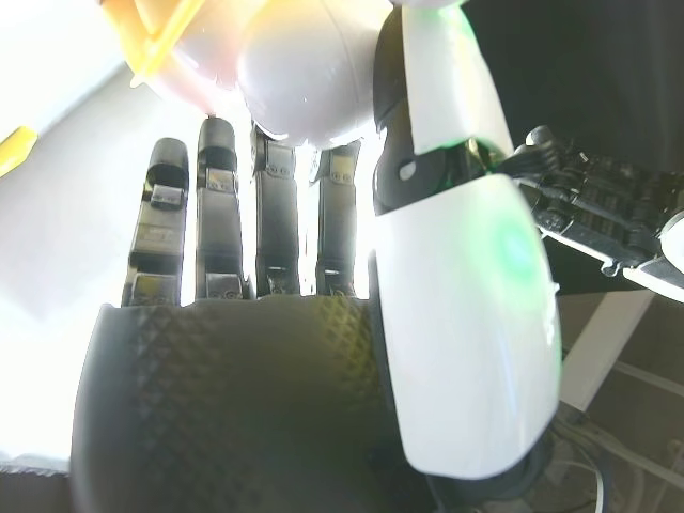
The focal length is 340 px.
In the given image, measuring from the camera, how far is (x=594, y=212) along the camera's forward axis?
20.2cm

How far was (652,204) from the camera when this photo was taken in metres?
0.20

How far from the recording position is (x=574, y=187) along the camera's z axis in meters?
0.21
